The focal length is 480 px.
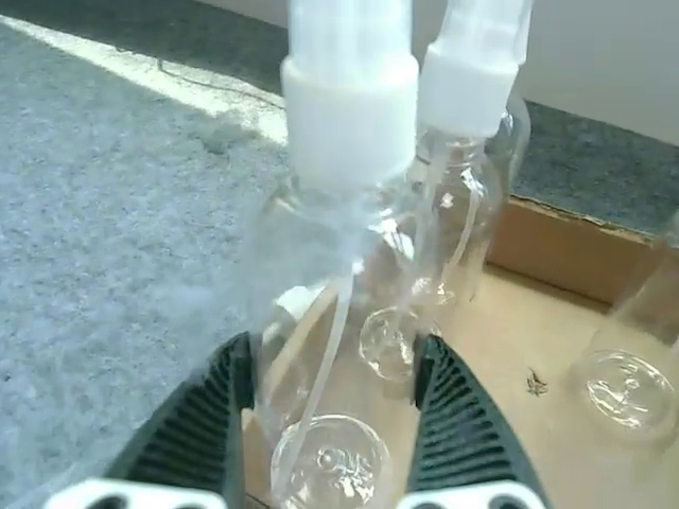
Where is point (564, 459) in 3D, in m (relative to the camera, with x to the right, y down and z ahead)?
(0.076, 0.073, 0.170)

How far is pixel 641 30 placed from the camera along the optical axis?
29.4 cm

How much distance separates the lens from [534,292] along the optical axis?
22.2cm

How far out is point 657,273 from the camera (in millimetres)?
200

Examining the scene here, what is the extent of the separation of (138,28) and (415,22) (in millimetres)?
237

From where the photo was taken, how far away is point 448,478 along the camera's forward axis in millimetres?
84

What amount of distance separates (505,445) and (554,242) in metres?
0.145

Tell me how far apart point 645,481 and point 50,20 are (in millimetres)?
526

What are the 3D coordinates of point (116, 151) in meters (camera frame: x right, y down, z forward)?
(-0.141, -0.063, 0.288)

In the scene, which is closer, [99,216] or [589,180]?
[99,216]

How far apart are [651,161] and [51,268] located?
1.141 ft

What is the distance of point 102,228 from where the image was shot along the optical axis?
24.2 cm

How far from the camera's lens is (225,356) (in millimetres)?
112

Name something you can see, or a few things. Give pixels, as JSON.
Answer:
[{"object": "spray-topped bottle", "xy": [340, 244]}]

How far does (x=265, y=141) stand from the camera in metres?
0.302

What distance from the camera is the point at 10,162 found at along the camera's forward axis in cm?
27.6

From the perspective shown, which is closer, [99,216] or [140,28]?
[99,216]
